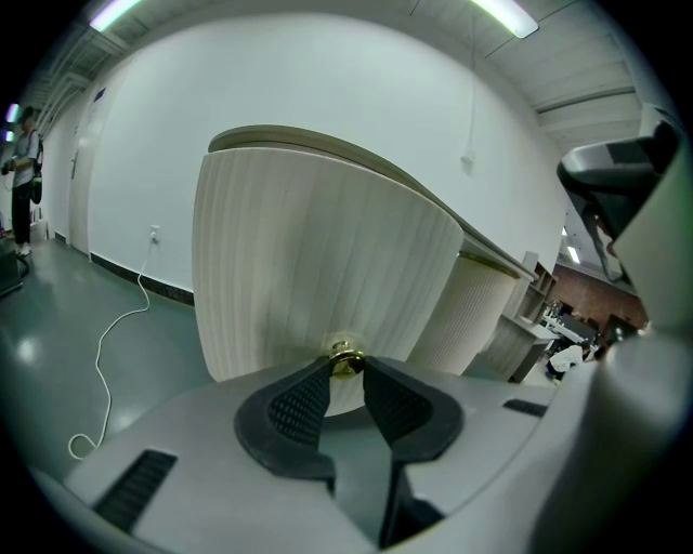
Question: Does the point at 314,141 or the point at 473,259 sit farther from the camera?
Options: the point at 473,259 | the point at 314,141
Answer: the point at 473,259

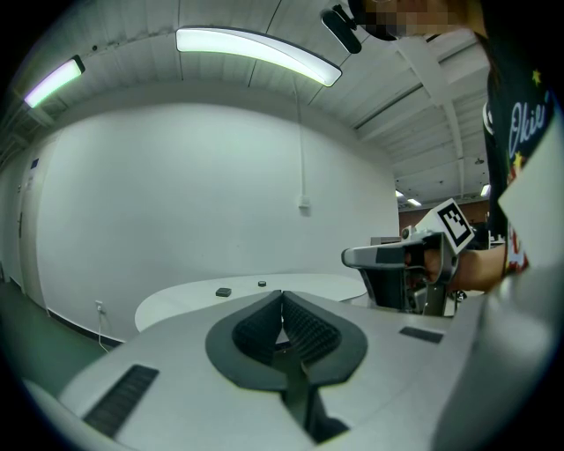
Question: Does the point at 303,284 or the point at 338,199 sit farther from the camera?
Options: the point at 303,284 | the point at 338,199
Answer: the point at 338,199

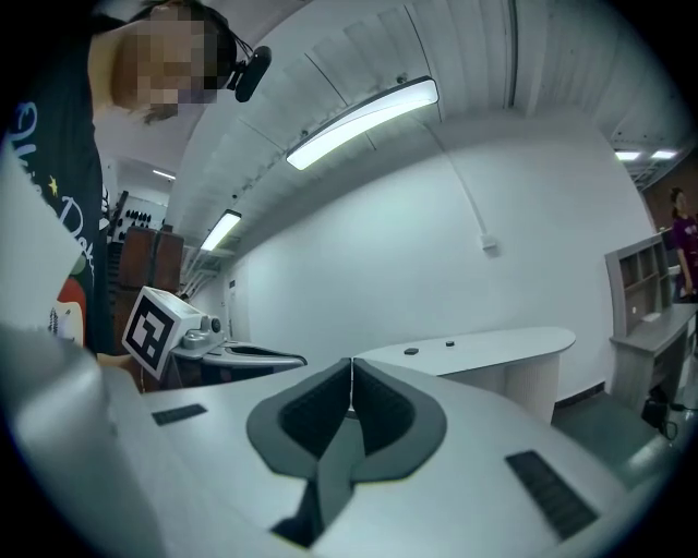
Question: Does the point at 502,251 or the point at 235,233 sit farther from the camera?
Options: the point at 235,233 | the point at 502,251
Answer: the point at 235,233

